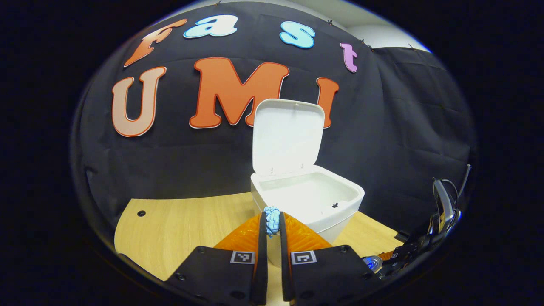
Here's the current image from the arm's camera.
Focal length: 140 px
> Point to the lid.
x=287, y=137
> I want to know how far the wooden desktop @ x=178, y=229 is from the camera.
36.9 cm
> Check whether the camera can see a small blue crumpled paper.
Yes
